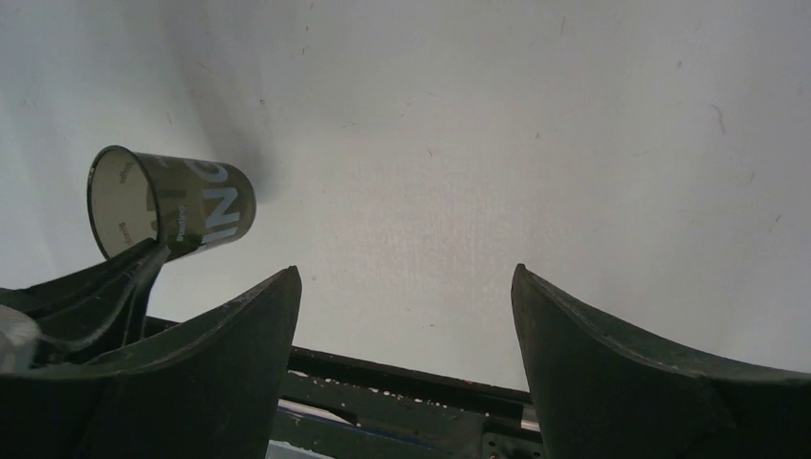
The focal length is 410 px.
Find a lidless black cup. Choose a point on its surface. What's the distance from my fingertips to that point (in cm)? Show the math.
Where the fingertips would meet: pixel (404, 276), depth ~ 14.9 cm
Lidless black cup: pixel (178, 201), depth ~ 27.0 cm
Ahead = object depth - fingertip depth = 27.0 - 14.9 = 12.1 cm
Right of the fingertips ~ -15.0 cm
Down from the fingertips ~ -3.6 cm
Distance = sqrt(ahead**2 + right**2 + down**2) = sqrt(12.1**2 + (-15.0)**2 + (-3.6)**2) = 19.6 cm
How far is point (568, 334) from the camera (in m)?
0.097
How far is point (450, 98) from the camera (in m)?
0.283
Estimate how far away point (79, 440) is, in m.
0.054
